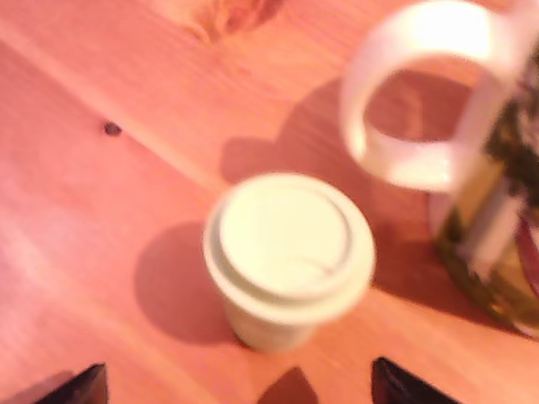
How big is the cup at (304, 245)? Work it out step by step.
Physical size ≈ 3.5 cm
Opposite edges: (218, 290), (362, 217)
Size in pixels = √((362 - 218)² + (290 - 217)²) = 161 px
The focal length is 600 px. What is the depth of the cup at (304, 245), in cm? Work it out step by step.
Depth = focal length × physical size / size in pixels = 600 × 3.5 / 161 = 13.0 cm
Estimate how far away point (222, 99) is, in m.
0.201
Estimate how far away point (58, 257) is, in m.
0.171
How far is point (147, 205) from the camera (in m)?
0.180
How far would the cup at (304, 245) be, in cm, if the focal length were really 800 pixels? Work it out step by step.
Depth = focal length × physical size / size in pixels = 800 × 3.5 / 161 = 17.4 cm
